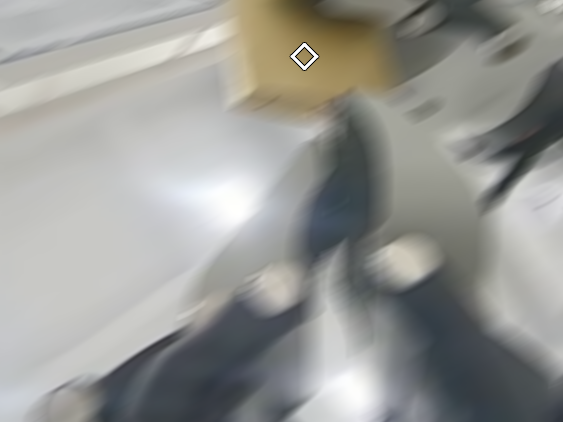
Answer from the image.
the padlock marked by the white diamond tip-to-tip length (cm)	4.2
